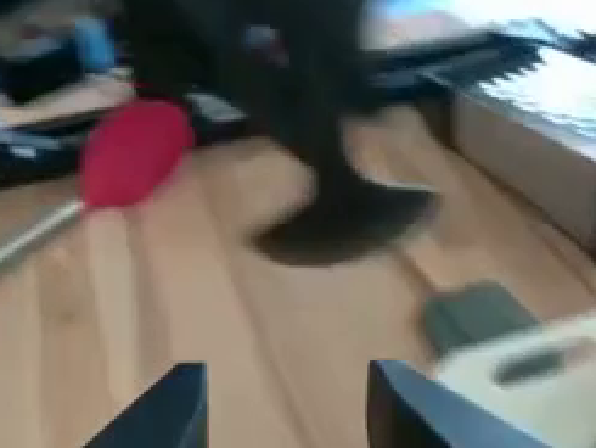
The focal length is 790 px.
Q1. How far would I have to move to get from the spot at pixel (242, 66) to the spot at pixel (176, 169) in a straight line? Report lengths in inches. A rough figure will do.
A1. 19 inches.

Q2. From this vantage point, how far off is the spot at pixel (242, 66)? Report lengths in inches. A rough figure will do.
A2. 8 inches.

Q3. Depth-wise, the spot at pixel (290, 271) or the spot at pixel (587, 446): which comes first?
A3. The spot at pixel (587, 446).

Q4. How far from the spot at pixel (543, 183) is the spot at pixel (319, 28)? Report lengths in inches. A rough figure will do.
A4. 16 inches.

